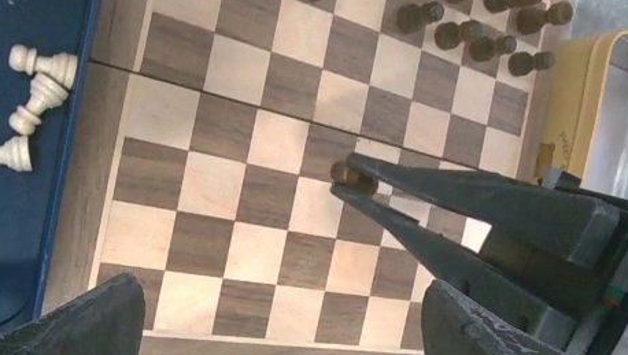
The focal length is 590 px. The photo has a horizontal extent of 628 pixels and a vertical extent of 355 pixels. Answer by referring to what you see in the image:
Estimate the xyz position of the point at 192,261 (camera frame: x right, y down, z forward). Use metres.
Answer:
(-0.060, 0.042, 0.291)

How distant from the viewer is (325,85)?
0.321m

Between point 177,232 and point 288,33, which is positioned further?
point 288,33

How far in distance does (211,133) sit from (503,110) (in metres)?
0.196

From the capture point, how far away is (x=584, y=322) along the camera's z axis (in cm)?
19.2

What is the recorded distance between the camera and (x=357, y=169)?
28.1 cm

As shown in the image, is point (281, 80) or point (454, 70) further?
point (454, 70)

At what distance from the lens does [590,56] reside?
0.393m

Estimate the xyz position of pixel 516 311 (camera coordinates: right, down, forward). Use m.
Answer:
(0.071, 0.047, 0.206)

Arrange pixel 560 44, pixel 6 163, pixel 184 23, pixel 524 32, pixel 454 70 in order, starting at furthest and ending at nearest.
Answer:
pixel 560 44 → pixel 524 32 → pixel 454 70 → pixel 184 23 → pixel 6 163

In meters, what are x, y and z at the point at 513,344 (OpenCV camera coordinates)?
(0.033, 0.028, 0.096)

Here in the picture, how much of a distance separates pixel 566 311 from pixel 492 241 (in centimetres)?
6.8

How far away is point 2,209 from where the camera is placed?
268mm

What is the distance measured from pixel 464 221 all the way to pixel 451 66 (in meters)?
0.096

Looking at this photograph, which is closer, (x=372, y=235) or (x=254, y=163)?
(x=254, y=163)

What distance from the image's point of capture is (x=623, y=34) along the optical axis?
389 mm

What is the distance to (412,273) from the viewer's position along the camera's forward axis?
1.174ft

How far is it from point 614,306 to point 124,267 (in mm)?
206

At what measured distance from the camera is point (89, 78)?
0.263 meters

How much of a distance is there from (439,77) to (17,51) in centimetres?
22.7

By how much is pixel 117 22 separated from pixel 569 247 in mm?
208

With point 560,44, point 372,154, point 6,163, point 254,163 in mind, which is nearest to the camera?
point 6,163

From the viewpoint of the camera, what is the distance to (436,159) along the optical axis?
360 mm
